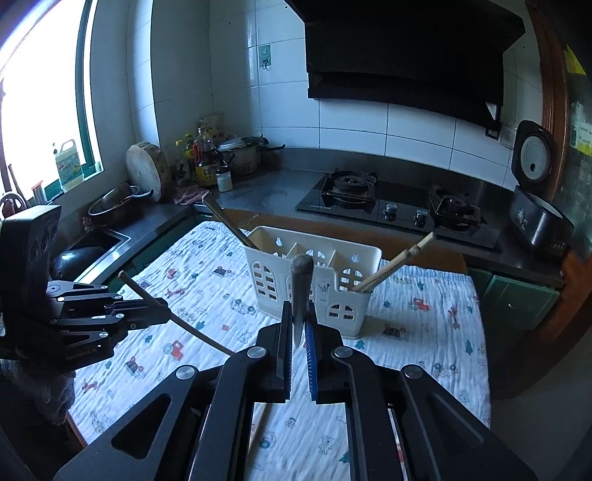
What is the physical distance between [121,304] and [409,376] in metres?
0.204

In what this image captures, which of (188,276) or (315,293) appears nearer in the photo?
(315,293)

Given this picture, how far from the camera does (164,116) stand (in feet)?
2.710

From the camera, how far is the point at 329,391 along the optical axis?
0.216ft

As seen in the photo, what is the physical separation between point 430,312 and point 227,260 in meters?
0.453

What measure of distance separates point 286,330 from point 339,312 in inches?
9.37

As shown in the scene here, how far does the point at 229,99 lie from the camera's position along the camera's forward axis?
1044 millimetres

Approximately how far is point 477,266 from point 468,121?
24.58 inches

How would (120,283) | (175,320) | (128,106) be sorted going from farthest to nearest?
1. (128,106)
2. (120,283)
3. (175,320)

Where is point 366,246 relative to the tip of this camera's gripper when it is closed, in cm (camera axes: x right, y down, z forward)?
(9.7, -4.4, 17.6)

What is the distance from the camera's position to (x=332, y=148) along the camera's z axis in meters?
1.028

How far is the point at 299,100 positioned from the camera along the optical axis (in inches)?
36.76

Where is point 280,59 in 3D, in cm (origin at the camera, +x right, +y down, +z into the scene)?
(-7.1, -94.8, 82.4)

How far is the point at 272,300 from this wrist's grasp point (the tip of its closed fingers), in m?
0.240

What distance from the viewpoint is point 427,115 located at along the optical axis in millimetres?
745

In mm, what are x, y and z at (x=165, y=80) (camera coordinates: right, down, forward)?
(-627, -833, 732)

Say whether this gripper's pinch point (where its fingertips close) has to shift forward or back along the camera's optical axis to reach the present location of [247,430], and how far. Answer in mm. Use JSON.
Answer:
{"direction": "back", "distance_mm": 79}

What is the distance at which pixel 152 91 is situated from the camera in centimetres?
70.1

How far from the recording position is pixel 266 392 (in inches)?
2.55

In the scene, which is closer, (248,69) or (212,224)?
(212,224)

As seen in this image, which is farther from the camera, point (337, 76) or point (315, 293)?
point (337, 76)

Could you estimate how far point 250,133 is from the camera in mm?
1136

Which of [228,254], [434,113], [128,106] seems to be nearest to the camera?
[228,254]

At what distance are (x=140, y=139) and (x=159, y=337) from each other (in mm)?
1099

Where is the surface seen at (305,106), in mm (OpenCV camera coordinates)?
(52, -706, 948)

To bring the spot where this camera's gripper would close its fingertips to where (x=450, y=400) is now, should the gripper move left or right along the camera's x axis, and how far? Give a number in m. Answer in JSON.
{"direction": "right", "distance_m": 0.047}

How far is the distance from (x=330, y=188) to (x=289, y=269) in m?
0.617
